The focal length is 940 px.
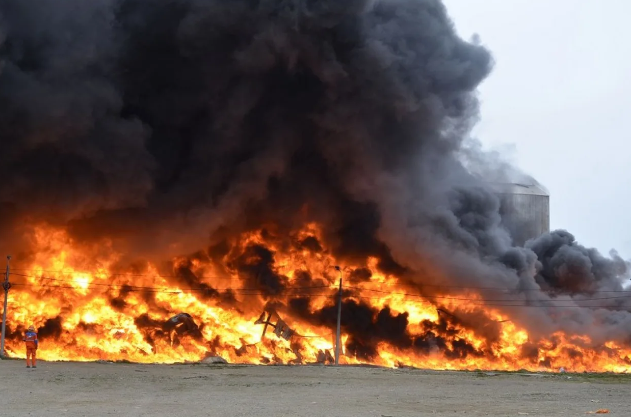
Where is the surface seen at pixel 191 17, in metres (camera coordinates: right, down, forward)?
(-6.93, -10.75, 52.73)

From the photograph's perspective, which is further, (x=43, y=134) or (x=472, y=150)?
(x=472, y=150)

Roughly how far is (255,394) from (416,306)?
26428mm

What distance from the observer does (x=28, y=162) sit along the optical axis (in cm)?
5334

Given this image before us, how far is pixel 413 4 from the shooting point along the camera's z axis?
58014mm

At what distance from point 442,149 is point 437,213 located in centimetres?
452

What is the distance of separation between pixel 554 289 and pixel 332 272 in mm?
15147

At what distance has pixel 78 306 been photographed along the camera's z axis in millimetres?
55588

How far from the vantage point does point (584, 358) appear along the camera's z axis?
57.8m

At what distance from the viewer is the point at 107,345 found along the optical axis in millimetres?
54681

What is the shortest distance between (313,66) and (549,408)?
30010 millimetres

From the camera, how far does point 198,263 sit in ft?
195

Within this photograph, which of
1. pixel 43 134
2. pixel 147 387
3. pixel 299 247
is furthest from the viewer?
pixel 299 247

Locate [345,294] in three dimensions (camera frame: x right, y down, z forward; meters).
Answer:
(1.91, 5.38, 59.11)

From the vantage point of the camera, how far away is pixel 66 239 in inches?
2241

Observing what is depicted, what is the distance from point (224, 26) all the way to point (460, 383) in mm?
24541

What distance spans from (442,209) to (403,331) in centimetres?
807

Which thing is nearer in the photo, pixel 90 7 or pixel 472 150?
pixel 90 7

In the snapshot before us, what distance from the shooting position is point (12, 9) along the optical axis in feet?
168

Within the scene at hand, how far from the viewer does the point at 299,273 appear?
197 feet

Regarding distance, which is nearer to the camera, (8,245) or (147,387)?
(147,387)

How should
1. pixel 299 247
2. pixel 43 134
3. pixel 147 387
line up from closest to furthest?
1. pixel 147 387
2. pixel 43 134
3. pixel 299 247

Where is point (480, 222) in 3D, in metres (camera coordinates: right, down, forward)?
(10.89, 0.91, 61.98)
